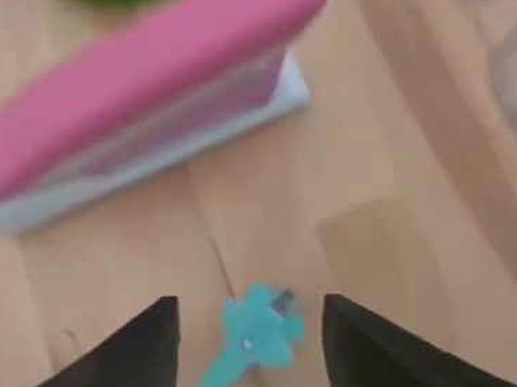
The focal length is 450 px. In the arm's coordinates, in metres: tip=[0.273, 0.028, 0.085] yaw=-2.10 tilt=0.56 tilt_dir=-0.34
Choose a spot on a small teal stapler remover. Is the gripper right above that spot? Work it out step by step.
Small teal stapler remover: pixel (249, 340)
Spot straight below the gripper: (259, 319)
Gap right in the image ≈ -0.005 m
Gap up in the image ≈ -0.009 m
Image right, in the arm's axes = (cos(yaw), sin(yaw)) = (cos(-2.10), sin(-2.10)) = (-0.505, -0.863)
Image up, in the arm's axes = (-sin(yaw), cos(yaw)) = (0.863, -0.505)
Move = gap right * image right + gap up * image up = -0.005 * (-0.505, -0.863) + (-0.009) * (0.863, -0.505) = (-0.005, 0.009) m
Target = tip + move = (0.273, 0.028) + (-0.005, 0.009) = (0.268, 0.037) m
Length of the move = sqrt((-0.005)^2 + 0.009^2) = 0.010 m
Lined up (within 0.02 m)? 0.010 < 0.02, so yes
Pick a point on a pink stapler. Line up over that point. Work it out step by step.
Pink stapler: pixel (129, 99)
Spot straight below the gripper: (259, 319)
Gap right in the image ≈ -0.045 m
Gap up in the image ≈ 0.078 m
Image right, in the arm's axes = (cos(yaw), sin(yaw)) = (cos(-2.10), sin(-2.10)) = (-0.505, -0.863)
Image up, in the arm's axes = (-sin(yaw), cos(yaw)) = (0.863, -0.505)
Move = gap right * image right + gap up * image up = -0.045 * (-0.505, -0.863) + 0.078 * (0.863, -0.505) = (0.090, -0.001) m
Target = tip + move = (0.273, 0.028) + (0.090, -0.001) = (0.363, 0.027) m
Length of the move = sqrt(0.090^2 + (-0.001)^2) = 0.090 m
Lined up before moving (within 0.02 m)? 0.090 >= 0.02, so no
